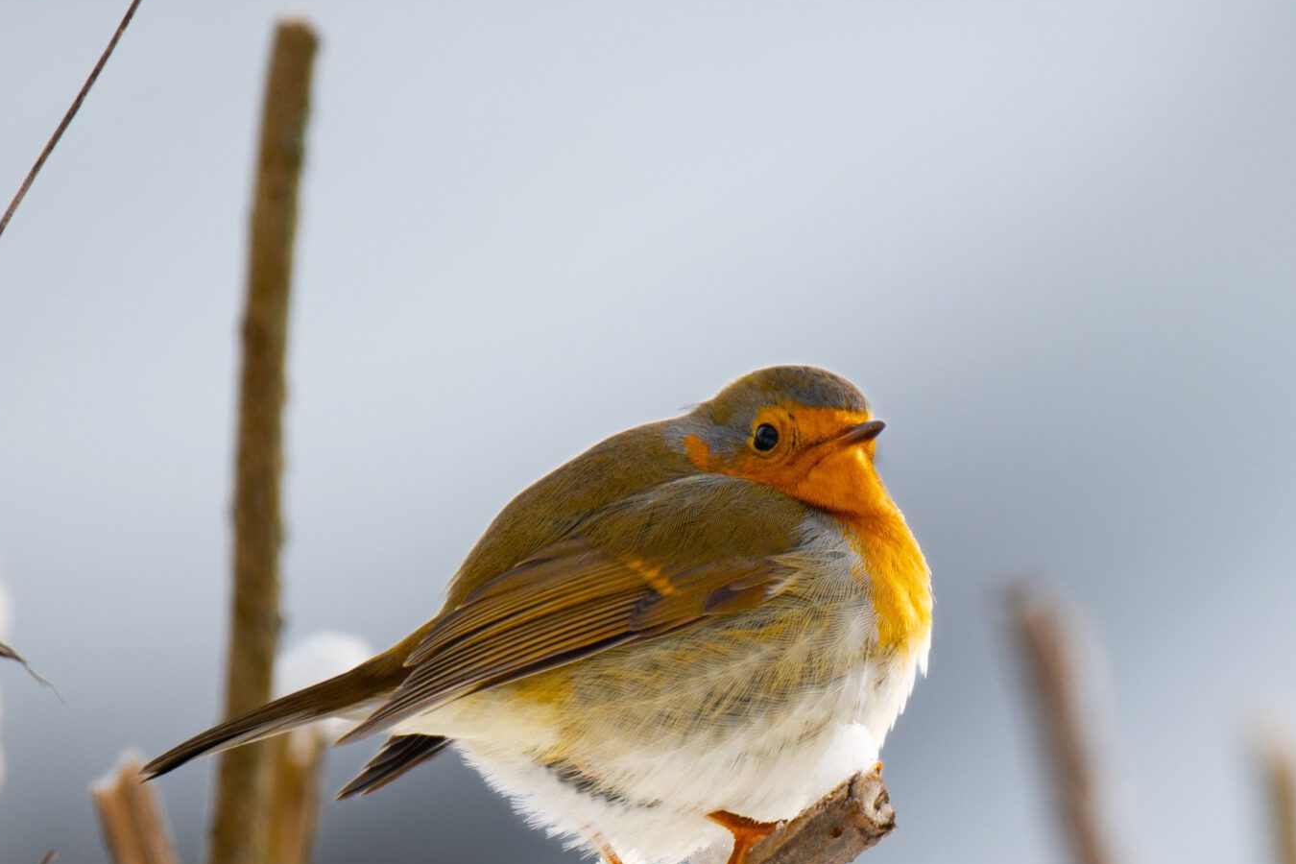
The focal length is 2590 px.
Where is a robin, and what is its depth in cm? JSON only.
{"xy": [659, 632], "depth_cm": 42.2}
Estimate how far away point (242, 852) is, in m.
0.379
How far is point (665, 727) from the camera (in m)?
0.409
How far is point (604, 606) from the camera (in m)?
0.433
